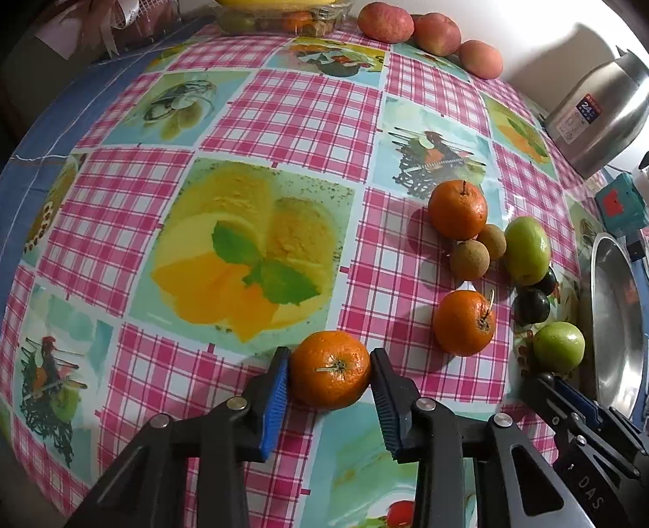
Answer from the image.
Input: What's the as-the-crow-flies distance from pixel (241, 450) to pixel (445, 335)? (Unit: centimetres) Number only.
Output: 10.7
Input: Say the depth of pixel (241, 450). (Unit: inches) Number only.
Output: 2.2
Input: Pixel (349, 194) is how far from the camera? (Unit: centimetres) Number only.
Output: 16.3
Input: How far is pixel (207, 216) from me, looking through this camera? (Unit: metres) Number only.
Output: 0.146
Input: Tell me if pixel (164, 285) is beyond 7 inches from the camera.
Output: No.
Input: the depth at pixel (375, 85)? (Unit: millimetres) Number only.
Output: 212
